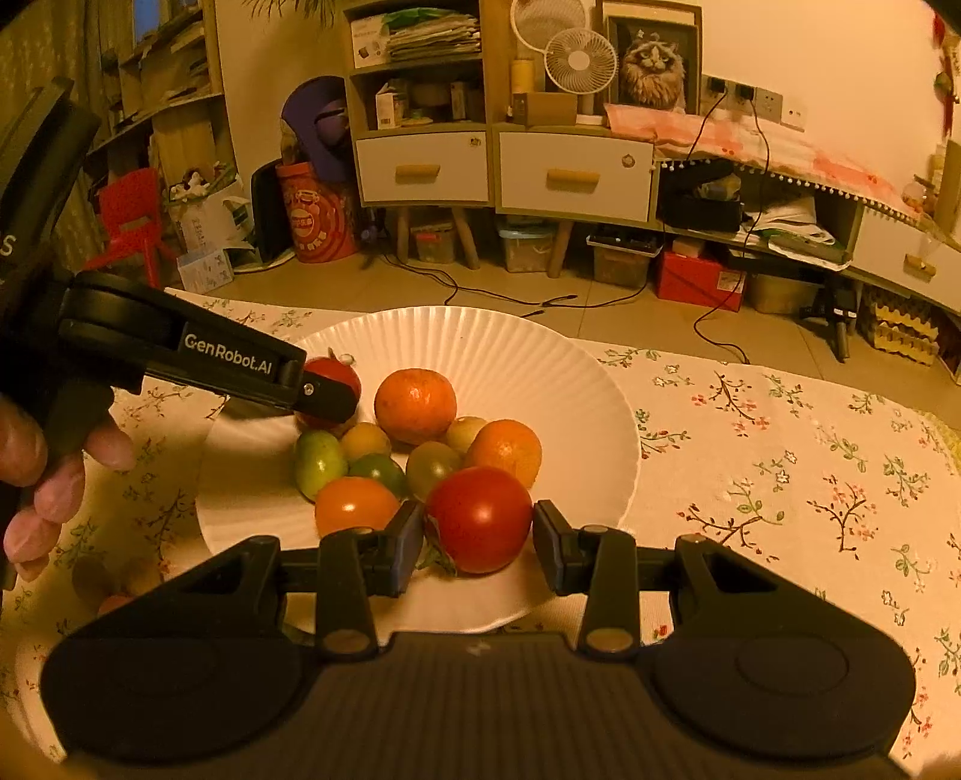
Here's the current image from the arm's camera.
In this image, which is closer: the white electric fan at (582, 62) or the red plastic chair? the white electric fan
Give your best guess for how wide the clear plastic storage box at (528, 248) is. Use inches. 5.0 inches
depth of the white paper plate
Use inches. 10.2 inches
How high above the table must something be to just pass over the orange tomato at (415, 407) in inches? 1.6 inches
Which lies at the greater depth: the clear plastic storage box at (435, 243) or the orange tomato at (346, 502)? the clear plastic storage box
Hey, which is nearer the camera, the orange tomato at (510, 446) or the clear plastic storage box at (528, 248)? the orange tomato
